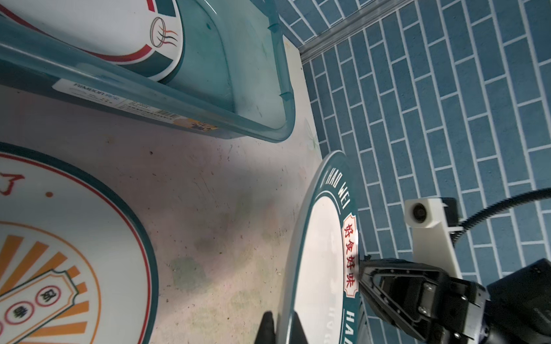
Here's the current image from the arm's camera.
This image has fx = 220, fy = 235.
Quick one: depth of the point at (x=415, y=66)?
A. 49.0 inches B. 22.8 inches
B. 22.8 inches
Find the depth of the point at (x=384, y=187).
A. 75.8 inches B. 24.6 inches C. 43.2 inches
B. 24.6 inches
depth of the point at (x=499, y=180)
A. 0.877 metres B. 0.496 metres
B. 0.496 metres
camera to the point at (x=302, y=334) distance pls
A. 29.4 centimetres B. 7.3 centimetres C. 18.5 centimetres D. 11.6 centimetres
B. 7.3 centimetres
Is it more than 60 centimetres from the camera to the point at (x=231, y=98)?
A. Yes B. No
B. No
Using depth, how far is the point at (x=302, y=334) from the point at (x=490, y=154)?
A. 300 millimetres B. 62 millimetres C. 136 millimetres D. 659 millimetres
D. 659 millimetres
